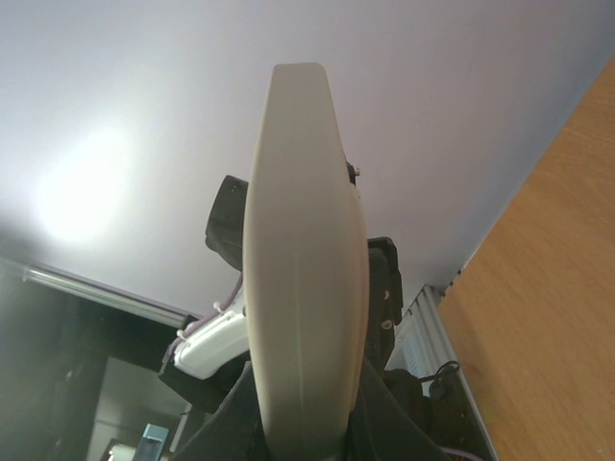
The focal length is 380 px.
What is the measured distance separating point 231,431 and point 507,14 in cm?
71.2

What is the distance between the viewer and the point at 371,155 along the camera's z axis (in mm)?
694

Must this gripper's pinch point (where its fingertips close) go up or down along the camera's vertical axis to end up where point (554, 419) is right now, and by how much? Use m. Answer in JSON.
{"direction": "down", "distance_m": 0.186}

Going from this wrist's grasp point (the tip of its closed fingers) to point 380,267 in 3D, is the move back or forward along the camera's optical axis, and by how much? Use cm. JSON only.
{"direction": "forward", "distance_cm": 12.5}

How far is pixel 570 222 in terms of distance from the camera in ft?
1.663

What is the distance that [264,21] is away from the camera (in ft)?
1.947

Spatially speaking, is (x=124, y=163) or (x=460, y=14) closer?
(x=460, y=14)

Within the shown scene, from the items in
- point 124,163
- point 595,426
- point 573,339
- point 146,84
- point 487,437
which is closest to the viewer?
point 595,426

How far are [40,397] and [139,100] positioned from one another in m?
3.595

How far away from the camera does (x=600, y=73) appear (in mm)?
599

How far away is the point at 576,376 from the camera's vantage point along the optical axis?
422 mm

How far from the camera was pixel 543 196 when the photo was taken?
0.573 m

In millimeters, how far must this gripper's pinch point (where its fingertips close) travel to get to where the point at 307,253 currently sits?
52

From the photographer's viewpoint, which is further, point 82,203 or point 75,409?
point 75,409

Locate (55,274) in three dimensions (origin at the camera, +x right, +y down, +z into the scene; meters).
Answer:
(-0.559, 0.104, 0.838)

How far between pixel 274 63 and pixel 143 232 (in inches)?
16.97

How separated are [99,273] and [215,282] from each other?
0.863ft

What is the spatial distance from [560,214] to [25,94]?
0.888 meters

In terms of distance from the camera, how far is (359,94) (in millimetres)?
643

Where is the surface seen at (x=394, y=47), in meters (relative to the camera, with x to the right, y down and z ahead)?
(0.145, -0.291, 0.606)

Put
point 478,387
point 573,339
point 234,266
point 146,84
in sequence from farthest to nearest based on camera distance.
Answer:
point 146,84, point 478,387, point 573,339, point 234,266

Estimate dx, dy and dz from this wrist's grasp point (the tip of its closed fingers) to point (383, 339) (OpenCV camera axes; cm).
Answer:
(4.7, 3.4, 13.4)

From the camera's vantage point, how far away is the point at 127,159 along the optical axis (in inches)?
27.78

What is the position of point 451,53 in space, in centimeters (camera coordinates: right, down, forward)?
(23.7, -28.2, 60.6)

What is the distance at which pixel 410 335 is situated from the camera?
811 mm

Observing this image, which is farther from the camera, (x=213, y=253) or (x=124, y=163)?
(x=213, y=253)

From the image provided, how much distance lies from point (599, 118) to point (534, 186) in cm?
12.5
